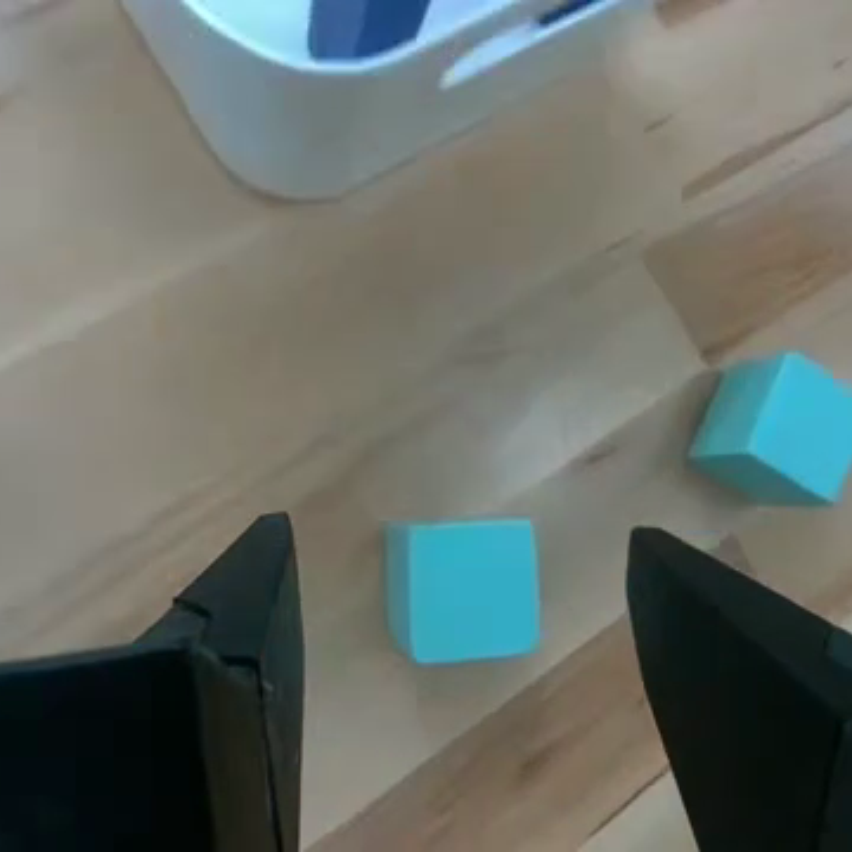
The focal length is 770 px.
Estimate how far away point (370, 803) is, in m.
0.191
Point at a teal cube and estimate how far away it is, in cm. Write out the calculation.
Location: (777, 441)
Endpoints: (751, 498), (816, 364)
Size in the image = √((816 - 751)² + (498 - 364)²) = 149 px
Actual size ≈ 4.1 cm
Depth = focal length × actual size / size in the image = 770 × 4.1 / 149 = 21.2 cm
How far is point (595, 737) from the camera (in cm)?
20.7
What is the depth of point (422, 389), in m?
0.201
